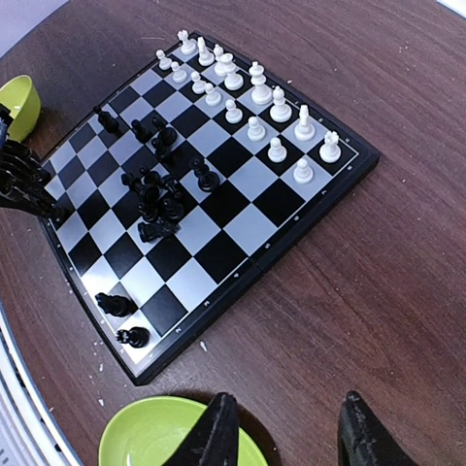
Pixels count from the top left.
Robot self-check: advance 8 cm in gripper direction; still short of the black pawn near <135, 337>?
yes
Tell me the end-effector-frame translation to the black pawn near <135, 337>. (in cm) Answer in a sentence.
Move 11.6 cm to the left, 8.2 cm down and 11.5 cm forward.
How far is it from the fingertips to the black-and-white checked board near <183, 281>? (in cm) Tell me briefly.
The gap is 17.9 cm.
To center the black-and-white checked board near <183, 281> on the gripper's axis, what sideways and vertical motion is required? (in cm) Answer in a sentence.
Move the gripper 8.0 cm to the left and 5.1 cm down.
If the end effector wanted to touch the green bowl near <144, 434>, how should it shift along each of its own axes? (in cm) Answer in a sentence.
Shift 11.6 cm to the left, 15.8 cm down and 7.2 cm forward.
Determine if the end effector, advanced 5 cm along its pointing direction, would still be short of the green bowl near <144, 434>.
yes
